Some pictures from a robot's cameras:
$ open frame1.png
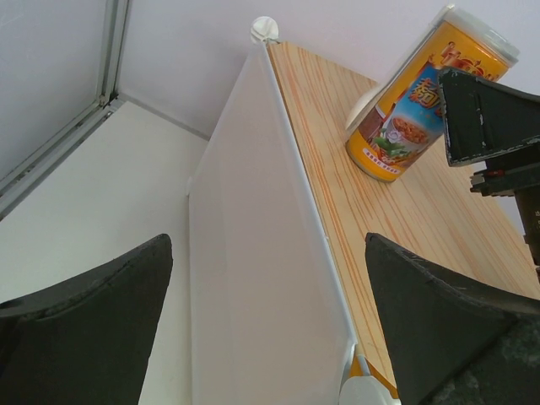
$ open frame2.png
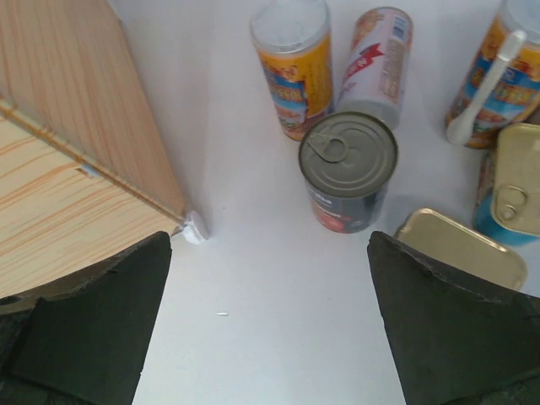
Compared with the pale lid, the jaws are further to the left in the image.
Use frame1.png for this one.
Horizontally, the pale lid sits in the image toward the right.
